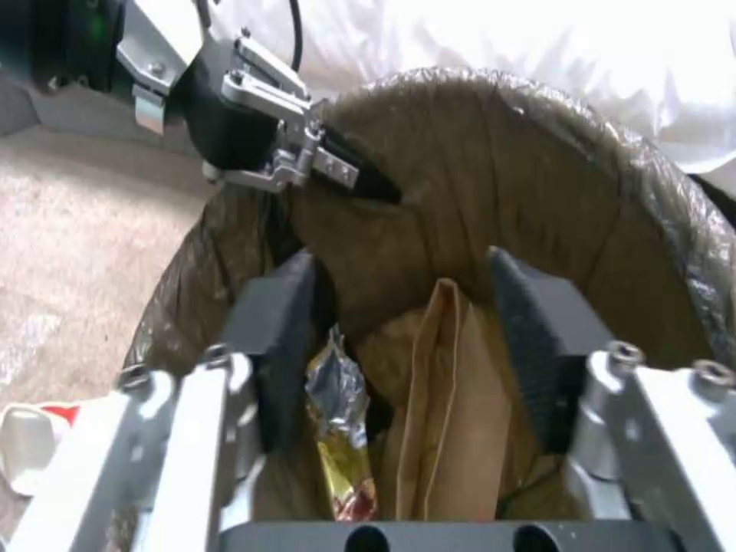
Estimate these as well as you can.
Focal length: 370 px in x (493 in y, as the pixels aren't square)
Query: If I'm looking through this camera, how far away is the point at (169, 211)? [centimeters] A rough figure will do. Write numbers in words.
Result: eighty-two centimetres
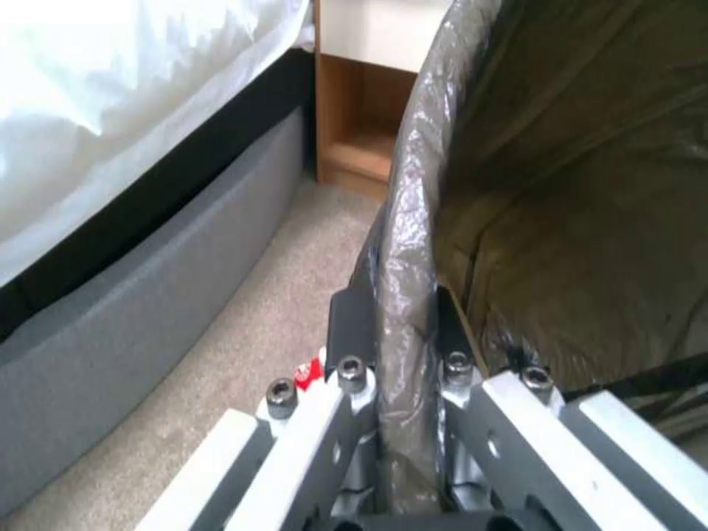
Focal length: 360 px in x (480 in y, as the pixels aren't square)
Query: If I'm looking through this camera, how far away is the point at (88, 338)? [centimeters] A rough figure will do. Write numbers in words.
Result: forty-eight centimetres
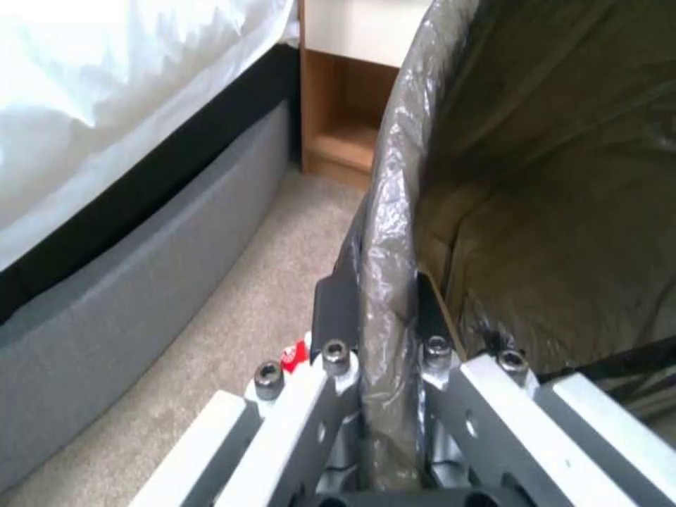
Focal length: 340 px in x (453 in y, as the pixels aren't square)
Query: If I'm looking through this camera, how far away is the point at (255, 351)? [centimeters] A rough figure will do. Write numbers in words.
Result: sixty-six centimetres
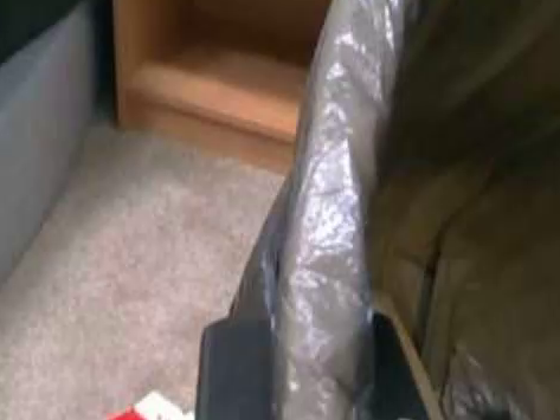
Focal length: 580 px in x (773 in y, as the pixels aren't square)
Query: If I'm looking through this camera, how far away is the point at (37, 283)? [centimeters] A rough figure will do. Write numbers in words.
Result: seventy-five centimetres
